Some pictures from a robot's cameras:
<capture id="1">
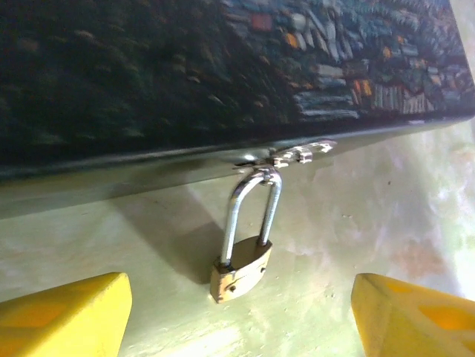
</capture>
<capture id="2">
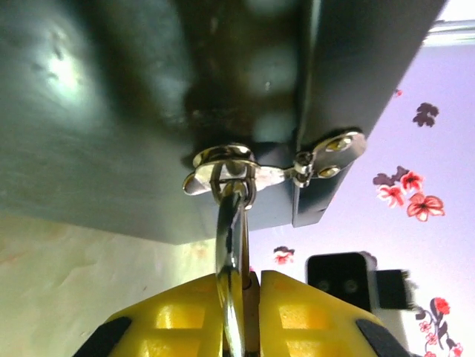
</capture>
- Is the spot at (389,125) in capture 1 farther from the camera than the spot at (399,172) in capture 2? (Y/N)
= N
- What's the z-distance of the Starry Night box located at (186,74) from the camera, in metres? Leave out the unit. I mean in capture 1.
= 0.060
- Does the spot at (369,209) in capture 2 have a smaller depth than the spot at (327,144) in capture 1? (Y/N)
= N
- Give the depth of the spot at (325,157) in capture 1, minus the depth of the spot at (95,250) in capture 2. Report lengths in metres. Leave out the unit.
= 0.039
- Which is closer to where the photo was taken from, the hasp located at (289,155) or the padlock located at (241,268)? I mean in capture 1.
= hasp
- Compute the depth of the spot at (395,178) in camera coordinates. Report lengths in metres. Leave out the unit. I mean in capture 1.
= 0.248
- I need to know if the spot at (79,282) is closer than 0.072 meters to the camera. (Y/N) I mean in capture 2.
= N
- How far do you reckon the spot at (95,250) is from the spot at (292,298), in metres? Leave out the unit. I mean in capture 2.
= 0.134
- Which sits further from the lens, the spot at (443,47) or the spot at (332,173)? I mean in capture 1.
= spot at (332,173)
